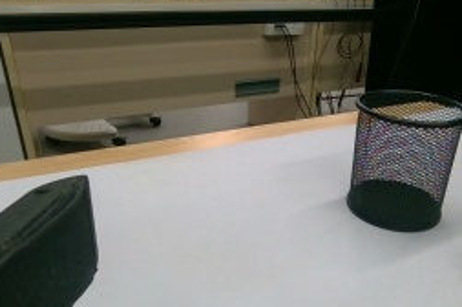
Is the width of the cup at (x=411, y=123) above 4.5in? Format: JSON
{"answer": false}

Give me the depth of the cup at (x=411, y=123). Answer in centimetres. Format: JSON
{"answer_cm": 29.2}

